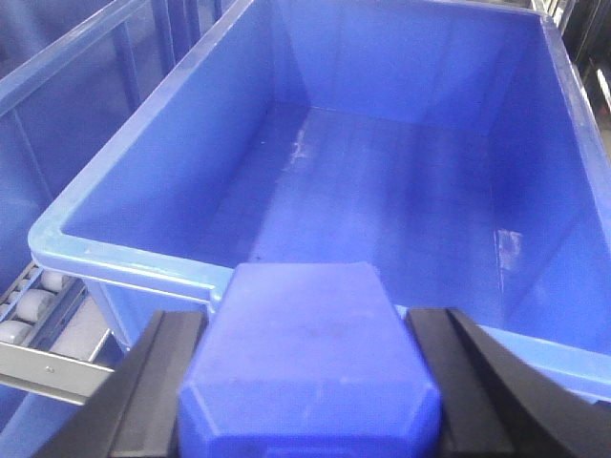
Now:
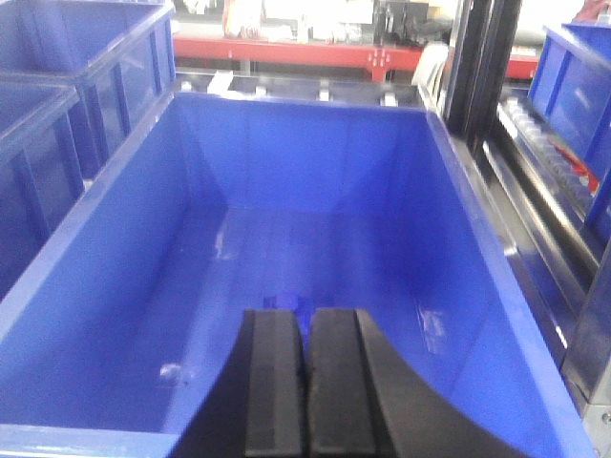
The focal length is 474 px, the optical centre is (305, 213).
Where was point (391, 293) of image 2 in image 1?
[469, 207]
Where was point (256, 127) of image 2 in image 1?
[350, 21]
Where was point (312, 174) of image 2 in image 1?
[402, 78]
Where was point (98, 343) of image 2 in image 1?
[183, 208]
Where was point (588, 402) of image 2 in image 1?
out of view
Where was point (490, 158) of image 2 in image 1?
[603, 86]
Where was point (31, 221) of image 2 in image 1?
[129, 95]
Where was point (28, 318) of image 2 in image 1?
[126, 164]
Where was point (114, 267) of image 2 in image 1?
[201, 141]
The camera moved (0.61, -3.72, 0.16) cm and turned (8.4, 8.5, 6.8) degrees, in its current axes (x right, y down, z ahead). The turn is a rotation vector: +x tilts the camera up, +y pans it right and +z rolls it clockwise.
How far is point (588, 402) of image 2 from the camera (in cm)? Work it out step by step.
In image 1: out of view, so can't triangulate
Depth by eye ≈ 40.8 cm
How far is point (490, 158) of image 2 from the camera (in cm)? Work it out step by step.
In image 1: (603, 86)
Lens distortion: small
With the camera's turn undone = (603, 86) rotated by (-8.4, -8.5, -6.8) degrees = (494, 138)
Shift in y = 138 − 158 = -20 px
Pixels from centre = 138 − 213 = -75 px
Depth = (focal length × move down − pixels from centre × move ahead) / shift = (474 × (-3.72) − (-75) × 0.16) / (-20) = (-1763.28 − (-12)) / (-20) = -1751.28 / (-20) = 87.6 cm
